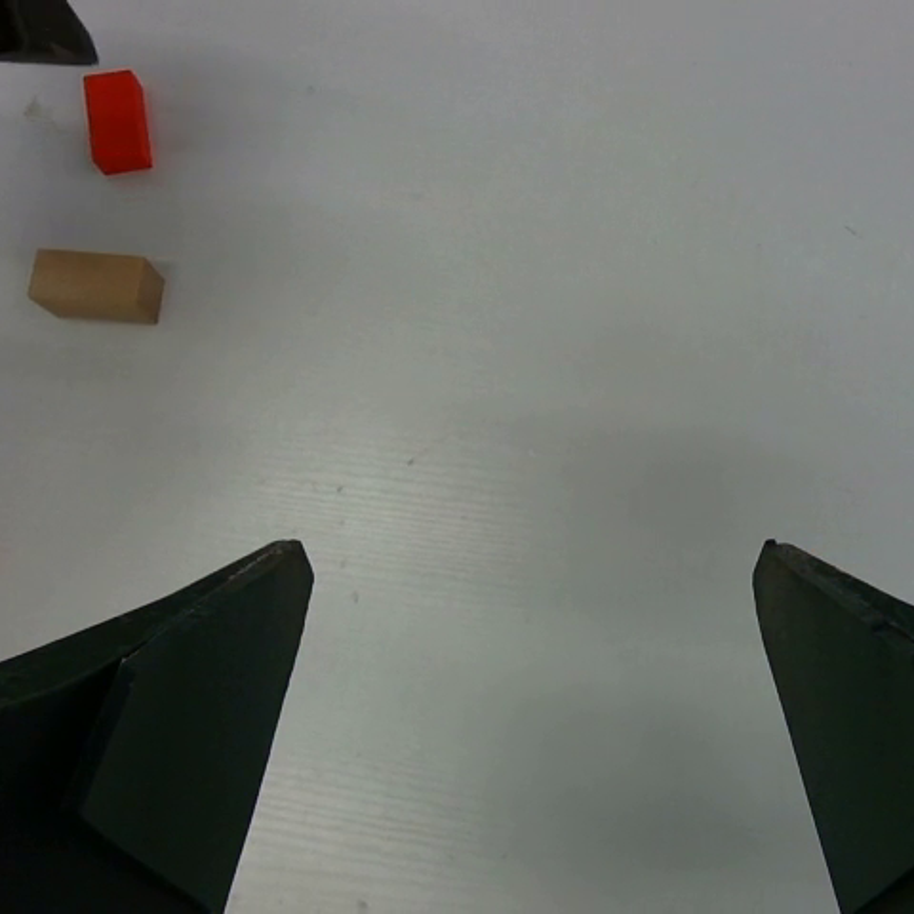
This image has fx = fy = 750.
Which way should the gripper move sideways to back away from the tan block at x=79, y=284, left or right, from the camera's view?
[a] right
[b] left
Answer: [a] right
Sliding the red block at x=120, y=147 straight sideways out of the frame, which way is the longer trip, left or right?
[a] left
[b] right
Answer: [b] right
